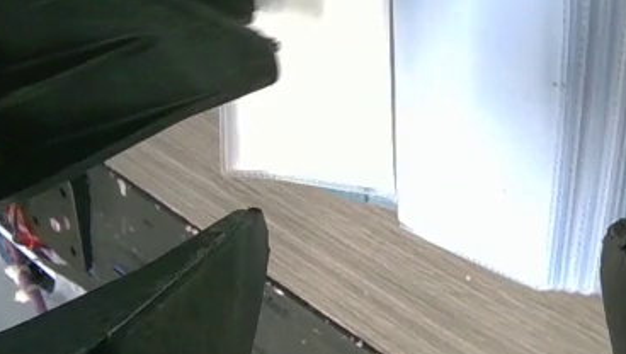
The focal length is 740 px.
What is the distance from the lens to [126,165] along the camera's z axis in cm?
37.9

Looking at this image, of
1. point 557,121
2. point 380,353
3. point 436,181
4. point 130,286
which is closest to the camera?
point 130,286

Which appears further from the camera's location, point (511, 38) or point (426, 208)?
point (426, 208)

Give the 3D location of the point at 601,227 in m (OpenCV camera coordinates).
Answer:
(0.073, 0.013, 0.176)

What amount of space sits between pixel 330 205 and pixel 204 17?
0.350 ft

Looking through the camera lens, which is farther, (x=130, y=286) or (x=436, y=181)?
(x=436, y=181)

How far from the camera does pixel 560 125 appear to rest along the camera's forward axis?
0.557 feet

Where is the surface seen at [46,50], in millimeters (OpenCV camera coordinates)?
(-58, -29, 177)

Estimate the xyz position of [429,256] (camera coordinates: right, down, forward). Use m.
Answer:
(0.040, 0.026, 0.245)

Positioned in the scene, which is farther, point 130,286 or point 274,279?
point 274,279

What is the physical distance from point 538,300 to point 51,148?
0.140 metres

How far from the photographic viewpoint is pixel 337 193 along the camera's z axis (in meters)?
0.266

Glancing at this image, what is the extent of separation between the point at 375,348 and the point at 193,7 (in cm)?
15.9

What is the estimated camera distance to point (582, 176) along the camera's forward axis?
17.2 cm

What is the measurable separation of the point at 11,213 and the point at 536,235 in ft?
1.307

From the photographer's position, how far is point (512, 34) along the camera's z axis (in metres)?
0.171

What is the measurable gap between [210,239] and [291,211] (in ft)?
0.535

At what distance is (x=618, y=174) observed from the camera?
0.168 metres

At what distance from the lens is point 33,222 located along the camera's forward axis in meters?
0.479

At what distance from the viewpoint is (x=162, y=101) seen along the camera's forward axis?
0.635ft

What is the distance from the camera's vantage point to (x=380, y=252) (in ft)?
0.865

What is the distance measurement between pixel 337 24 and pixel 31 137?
0.089 meters

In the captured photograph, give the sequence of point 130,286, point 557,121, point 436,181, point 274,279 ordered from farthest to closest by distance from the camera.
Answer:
1. point 274,279
2. point 436,181
3. point 557,121
4. point 130,286
